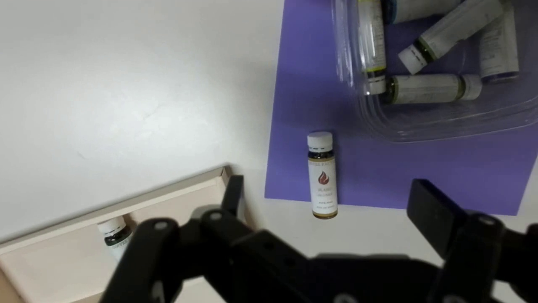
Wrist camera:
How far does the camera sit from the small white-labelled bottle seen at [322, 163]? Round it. 27 cm
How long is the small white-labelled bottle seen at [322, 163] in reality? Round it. 8 cm
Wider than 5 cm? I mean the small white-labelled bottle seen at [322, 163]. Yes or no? no
